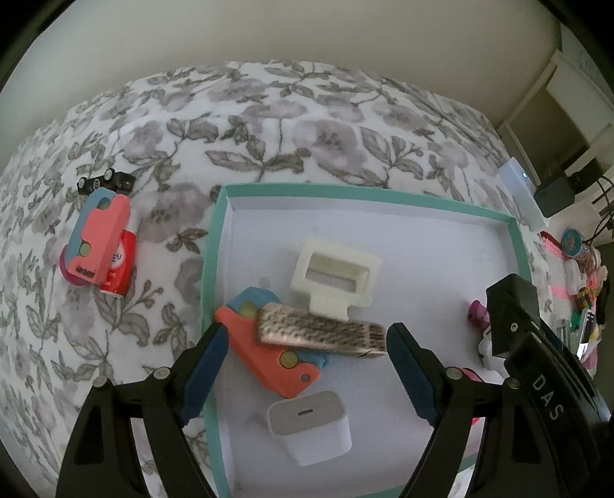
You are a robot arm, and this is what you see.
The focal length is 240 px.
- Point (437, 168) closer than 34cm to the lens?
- Yes
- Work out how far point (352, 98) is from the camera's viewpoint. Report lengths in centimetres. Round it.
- Roughly 24cm
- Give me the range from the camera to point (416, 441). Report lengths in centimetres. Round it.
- Roughly 13cm
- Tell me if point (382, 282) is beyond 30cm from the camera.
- No
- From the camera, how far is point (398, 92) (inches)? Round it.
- Roughly 11in
